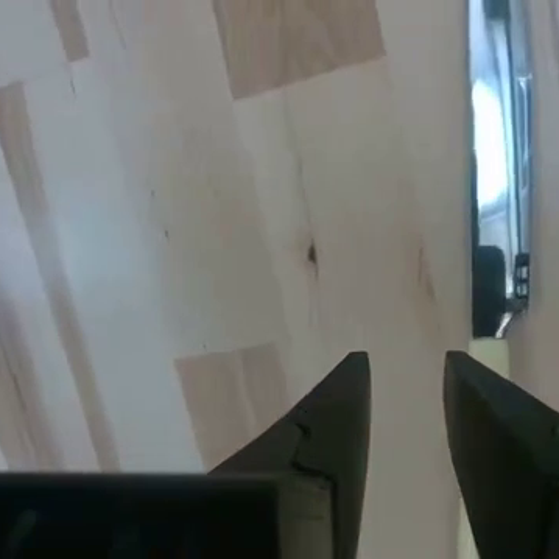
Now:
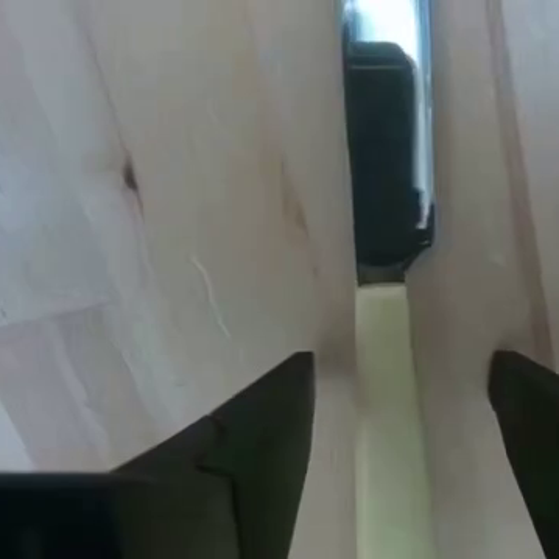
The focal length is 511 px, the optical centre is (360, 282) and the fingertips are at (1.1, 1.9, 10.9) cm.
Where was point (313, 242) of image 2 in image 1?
[439, 308]
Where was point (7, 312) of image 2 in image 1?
[206, 345]
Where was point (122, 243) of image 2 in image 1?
[298, 299]
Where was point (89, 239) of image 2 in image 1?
[276, 296]
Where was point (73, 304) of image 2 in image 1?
[256, 342]
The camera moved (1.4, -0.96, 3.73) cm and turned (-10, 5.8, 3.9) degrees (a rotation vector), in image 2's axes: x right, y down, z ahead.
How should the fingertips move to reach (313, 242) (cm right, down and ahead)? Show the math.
Same point in image 1: (439, 308)
Lens distortion: small
With the camera's turn undone = (439, 308) rotated by (10, -5.8, -3.9) degrees = (385, 215)
Shift in x = 385 - 313 = 72 px
Pixels from centre = 385 - 360 = 25 px
Depth = (focal length * move right - pixels from centre * move ahead) / shift = (511 * 1.4 - 25 * 3.73) / 72 = (715.4 - 93.25) / 72 = 622.15 / 72 = 8.6 cm
Right of the camera = (x - centre x) * depth / focal length = (313 - 360) * 8.6 / 511 = -0.8 cm
Down from the camera = (y - centre y) * depth / focal length = (242 - 282) * 8.6 / 511 = -0.7 cm
From the fingertips = (right, down, depth) - fingertips = (-0.8, -0.7, 8.6) - (1.1, 1.9, 10.9) = (-1.9, -2.6, -2.3) cm
If I closed now, would that point be between the fingertips? no
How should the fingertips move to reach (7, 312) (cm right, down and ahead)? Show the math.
Same point in image 1: (206, 345)
Lens distortion: small
With the camera's turn undone = (206, 345) rotated by (10, -5.8, -3.9) degrees = (151, 269)
Shift in x = 151 - 7 = 144 px
Pixels from centre = 151 - 360 = -209 px
Depth = (focal length * move right - pixels from centre * move ahead) / shift = (511 * 1.4 - (-209) * 3.73) / 144 = (715.4 - (-779.57)) / 144 = 1494.97 / 144 = 10.4 cm
Right of the camera = (x - centre x) * depth / focal length = (7 - 360) * 10.4 / 511 = -7.2 cm
Down from the camera = (y - centre y) * depth / focal length = (312 - 282) * 10.4 / 511 = 0.6 cm
From the fingertips = (right, down, depth) - fingertips = (-7.2, 0.6, 10.4) - (1.1, 1.9, 10.9) = (-8.3, -1.3, -0.5) cm
If I closed now, would that point be between the fingertips? no
